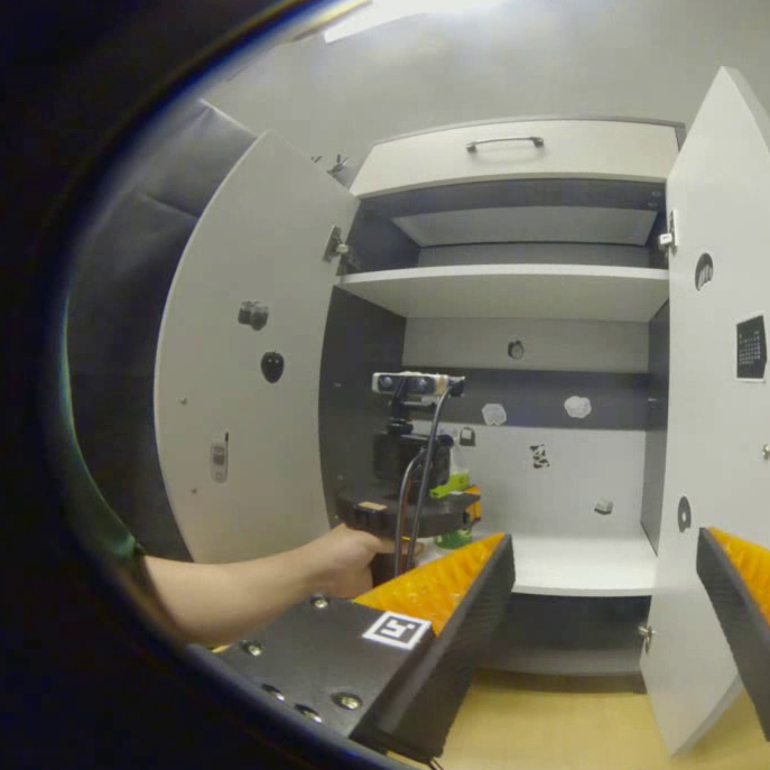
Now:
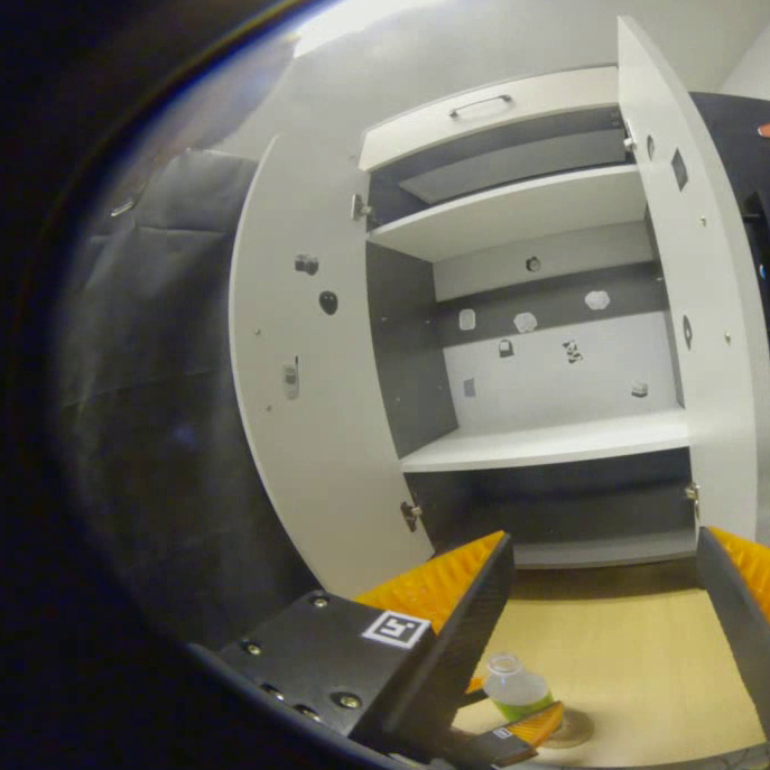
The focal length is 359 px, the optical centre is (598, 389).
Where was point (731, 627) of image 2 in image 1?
on the gripper
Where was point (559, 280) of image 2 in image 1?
[541, 375]
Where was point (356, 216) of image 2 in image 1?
[329, 256]
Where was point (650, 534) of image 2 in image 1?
[595, 650]
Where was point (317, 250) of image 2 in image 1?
[270, 296]
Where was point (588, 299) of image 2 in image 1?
[568, 404]
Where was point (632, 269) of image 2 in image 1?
[623, 379]
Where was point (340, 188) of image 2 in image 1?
[319, 215]
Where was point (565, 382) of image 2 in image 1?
[525, 487]
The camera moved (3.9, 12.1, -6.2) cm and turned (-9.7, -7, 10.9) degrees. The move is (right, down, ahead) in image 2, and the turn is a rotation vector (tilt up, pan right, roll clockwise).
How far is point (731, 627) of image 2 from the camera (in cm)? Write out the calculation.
In image 1: it moves with the camera, so can't triangulate
Depth by eye: about 8.8 cm
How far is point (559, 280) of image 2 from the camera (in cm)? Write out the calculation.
In image 1: (541, 375)
Lens distortion: too large to triangulate
Depth by eye: about 66.7 cm
